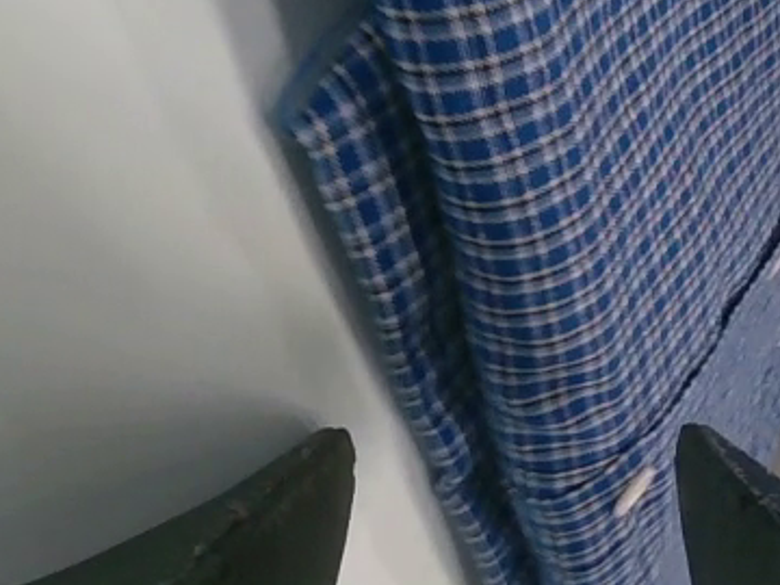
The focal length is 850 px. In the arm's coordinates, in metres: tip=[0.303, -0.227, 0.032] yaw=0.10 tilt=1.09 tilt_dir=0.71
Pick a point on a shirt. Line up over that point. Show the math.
Shirt: at (616, 144)
Going straight down, the gripper lands at: (416, 405)
Error right in the picture ≈ 0.023 m
Error up in the picture ≈ 0.047 m
Picture right, in the arm's axes = (cos(yaw), sin(yaw)) = (cos(0.10), sin(0.10)) = (0.995, 0.100)
Picture up, in the arm's axes = (-sin(yaw), cos(yaw)) = (-0.100, 0.995)
Move = error right × picture right + error up × picture up = 0.023 × (0.995, 0.100) + 0.047 × (-0.100, 0.995) = (0.018, 0.049) m
New position = tip + move = (0.303, -0.227) + (0.018, 0.049) = (0.321, -0.178) m
Length of the move = √(0.018² + 0.049²) = 0.052 m
Already lined up (within 0.02 m)? 0.052 ≥ 0.02, so no
